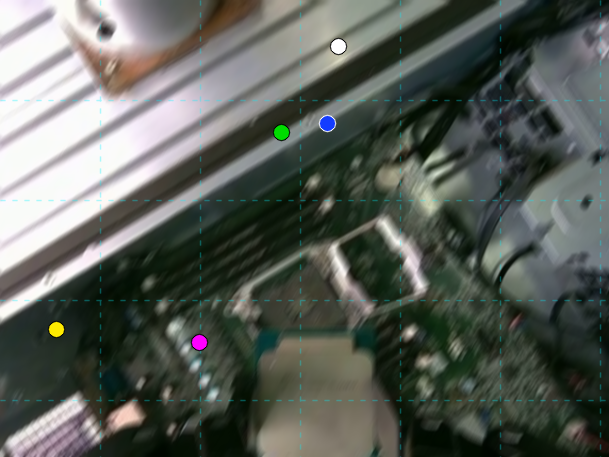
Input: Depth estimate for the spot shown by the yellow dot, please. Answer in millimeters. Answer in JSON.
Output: {"result_mm": 263}
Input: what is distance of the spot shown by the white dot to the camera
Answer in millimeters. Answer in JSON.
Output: {"result_mm": 367}
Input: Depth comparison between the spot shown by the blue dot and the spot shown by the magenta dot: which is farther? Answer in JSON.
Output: {"result": "spot shown by the magenta dot"}
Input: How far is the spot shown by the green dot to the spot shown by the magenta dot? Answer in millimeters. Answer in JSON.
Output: {"result_mm": 207}
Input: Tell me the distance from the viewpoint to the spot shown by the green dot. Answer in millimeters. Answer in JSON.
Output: {"result_mm": 190}
